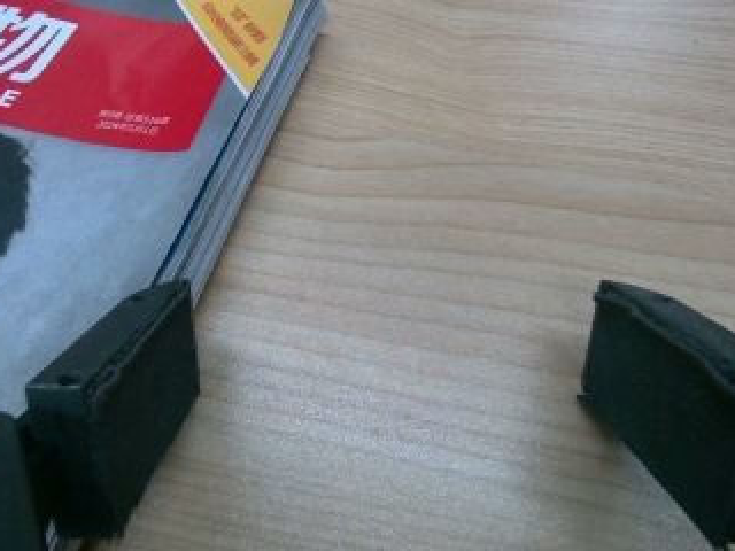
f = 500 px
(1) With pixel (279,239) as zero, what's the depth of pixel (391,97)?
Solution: Approximately 24 millimeters
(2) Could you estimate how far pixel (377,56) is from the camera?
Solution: Approximately 151 millimeters
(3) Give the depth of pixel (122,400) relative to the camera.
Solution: Approximately 65 millimeters
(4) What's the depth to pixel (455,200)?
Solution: Approximately 126 millimeters
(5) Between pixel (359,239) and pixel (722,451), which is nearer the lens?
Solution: Pixel (722,451)
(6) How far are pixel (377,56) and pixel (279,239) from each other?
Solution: Approximately 70 millimeters
